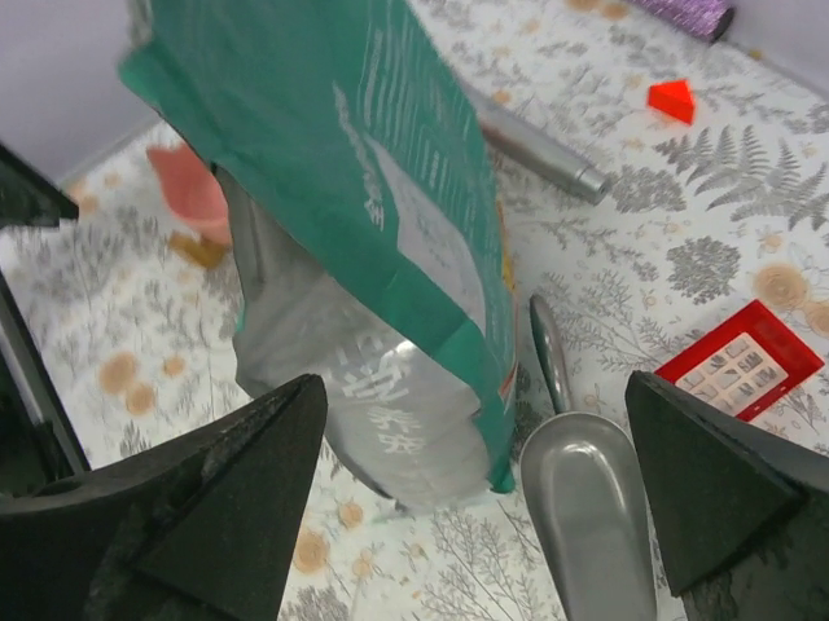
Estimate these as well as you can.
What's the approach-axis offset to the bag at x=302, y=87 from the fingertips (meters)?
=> Something like 0.057 meters.
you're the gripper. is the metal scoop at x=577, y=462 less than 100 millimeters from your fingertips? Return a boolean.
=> False
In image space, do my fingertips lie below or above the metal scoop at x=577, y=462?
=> In the picture, the fingertips are above the metal scoop at x=577, y=462.
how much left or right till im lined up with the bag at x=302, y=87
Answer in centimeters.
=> Maybe 4.5 centimeters left.
